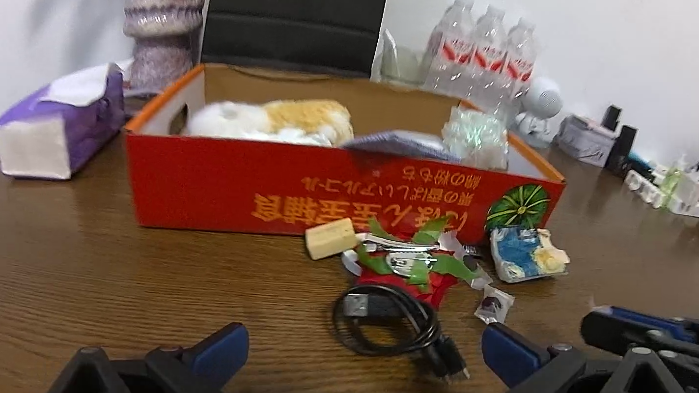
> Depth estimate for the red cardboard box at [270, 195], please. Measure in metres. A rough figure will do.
0.23 metres.
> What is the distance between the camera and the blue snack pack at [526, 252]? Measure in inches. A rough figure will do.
11 inches.
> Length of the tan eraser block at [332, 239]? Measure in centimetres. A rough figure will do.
3 centimetres.
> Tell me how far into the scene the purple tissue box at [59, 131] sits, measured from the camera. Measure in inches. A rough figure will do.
9 inches.
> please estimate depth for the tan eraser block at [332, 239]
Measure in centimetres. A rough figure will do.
24 centimetres.
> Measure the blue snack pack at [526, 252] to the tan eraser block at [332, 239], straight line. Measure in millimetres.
152 millimetres.
